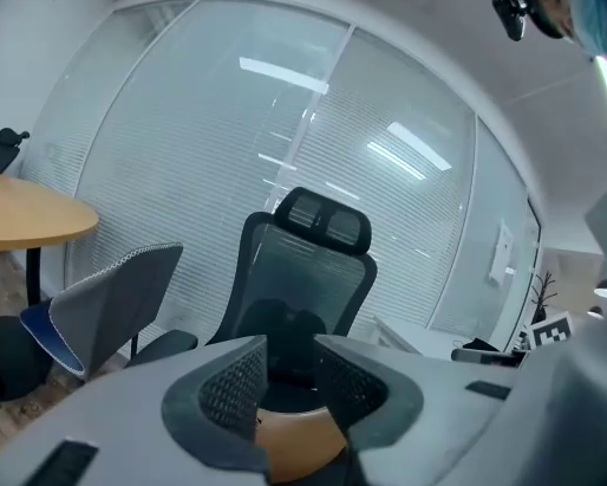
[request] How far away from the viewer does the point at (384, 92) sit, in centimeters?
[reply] Estimated at 78.9 centimeters.
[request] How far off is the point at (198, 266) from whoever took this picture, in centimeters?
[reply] Roughly 69.8 centimeters from the viewpoint.
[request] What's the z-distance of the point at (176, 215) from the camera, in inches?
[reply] Its depth is about 26.3 inches.
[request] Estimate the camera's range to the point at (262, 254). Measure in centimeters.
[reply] 60.5 centimeters from the camera.
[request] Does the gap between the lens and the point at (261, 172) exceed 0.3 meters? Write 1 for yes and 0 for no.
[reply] 1
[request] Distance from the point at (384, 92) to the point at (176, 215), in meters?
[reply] Somewhere around 1.244 meters.
